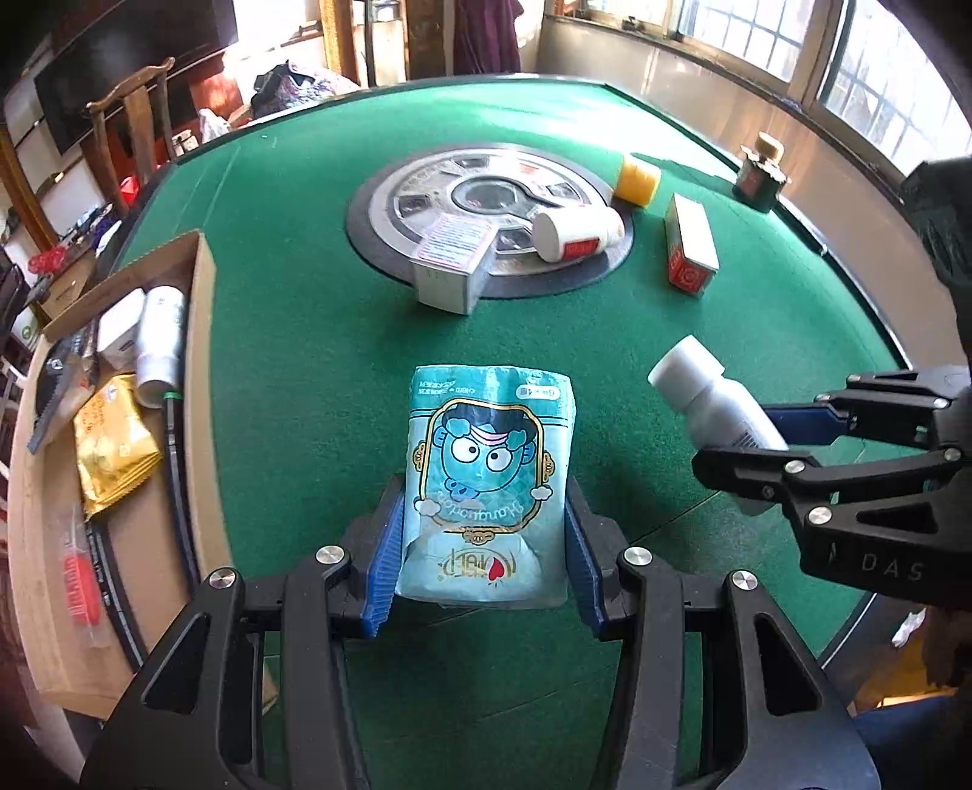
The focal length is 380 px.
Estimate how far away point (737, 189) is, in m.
0.320
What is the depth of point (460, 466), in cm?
10.9
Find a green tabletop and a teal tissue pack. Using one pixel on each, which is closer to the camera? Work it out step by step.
Green tabletop: pixel (292, 316), depth ≈ 20.8 cm
Teal tissue pack: pixel (489, 480), depth ≈ 10.7 cm
Comparison: 10.7 < 20.8
Closer: teal tissue pack
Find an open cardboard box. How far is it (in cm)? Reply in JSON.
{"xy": [204, 292], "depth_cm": 19.2}
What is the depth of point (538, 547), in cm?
10.0
